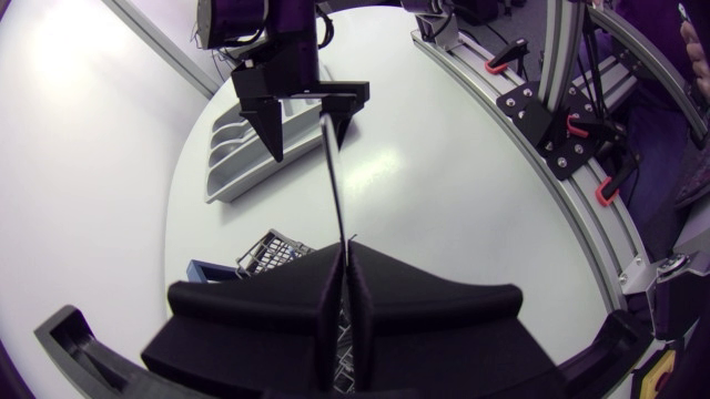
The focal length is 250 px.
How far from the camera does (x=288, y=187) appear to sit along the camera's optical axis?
1.564ft

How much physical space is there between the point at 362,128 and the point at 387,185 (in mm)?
134

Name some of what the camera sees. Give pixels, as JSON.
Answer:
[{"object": "thin blade", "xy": [331, 166]}]

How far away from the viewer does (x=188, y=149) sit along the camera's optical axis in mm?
789

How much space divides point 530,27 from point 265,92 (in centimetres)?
202.1

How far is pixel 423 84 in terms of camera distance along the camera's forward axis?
0.45 m

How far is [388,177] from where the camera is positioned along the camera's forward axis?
393 millimetres

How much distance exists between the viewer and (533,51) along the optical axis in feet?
3.65

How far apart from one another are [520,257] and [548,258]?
43 mm

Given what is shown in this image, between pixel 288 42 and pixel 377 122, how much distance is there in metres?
0.27

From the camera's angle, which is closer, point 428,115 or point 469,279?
point 469,279

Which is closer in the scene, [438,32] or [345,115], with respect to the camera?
[345,115]

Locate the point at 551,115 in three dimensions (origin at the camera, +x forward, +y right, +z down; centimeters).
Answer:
(21.6, 24.7, -7.7)

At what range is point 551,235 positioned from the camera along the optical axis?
0.24 metres

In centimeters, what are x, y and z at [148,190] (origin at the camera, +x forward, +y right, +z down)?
(66.2, -66.6, 3.2)

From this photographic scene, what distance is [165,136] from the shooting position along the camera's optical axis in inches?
32.99

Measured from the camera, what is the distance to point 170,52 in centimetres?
69.1

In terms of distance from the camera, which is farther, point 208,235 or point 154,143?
point 154,143
